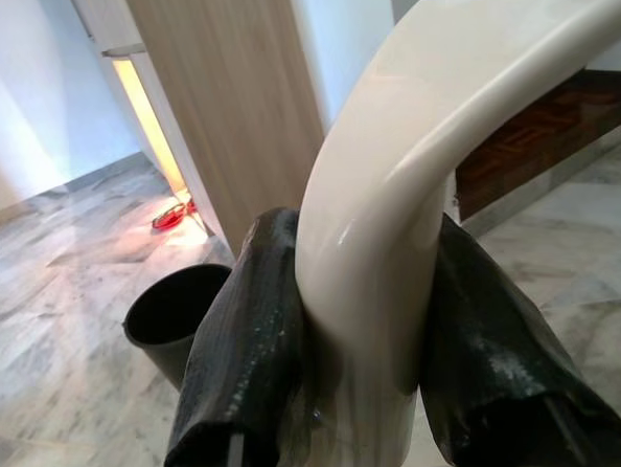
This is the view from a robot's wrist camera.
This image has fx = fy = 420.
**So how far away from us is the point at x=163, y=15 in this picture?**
1.035 m

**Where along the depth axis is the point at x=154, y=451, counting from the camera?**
0.954 m

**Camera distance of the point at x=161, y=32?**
1.048 m

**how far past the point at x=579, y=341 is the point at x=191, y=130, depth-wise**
0.248 m

